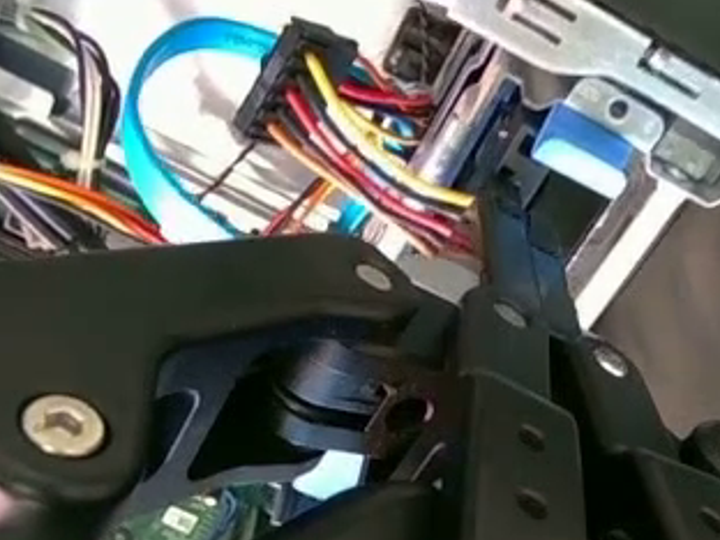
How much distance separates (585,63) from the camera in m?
0.140

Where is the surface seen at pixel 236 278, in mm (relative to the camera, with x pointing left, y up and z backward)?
(13, -1, -102)

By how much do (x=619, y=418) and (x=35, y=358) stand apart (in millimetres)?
70

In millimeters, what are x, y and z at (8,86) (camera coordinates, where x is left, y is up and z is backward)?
(120, 63, -326)

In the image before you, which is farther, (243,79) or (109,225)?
(243,79)

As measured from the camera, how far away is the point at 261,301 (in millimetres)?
100

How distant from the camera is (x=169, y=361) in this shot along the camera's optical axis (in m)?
0.088

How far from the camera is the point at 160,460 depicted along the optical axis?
9.9cm

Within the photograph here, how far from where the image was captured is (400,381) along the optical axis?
0.363 feet

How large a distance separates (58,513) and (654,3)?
0.106 meters

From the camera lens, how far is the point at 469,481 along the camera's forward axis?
82 millimetres

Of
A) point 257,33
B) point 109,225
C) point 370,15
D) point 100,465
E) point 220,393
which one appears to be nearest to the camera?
point 100,465

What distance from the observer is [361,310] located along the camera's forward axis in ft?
0.353

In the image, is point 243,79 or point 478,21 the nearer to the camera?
point 478,21

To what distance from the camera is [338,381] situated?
111 mm

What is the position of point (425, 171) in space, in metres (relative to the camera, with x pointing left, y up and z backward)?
(-0.013, 0.019, -0.174)

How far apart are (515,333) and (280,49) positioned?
0.243 ft

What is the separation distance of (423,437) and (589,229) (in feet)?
0.275

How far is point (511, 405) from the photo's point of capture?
9.5 centimetres

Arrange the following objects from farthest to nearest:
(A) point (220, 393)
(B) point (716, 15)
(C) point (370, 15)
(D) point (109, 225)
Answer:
(C) point (370, 15) > (D) point (109, 225) > (B) point (716, 15) > (A) point (220, 393)

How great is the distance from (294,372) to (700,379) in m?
0.171

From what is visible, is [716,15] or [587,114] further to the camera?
[587,114]
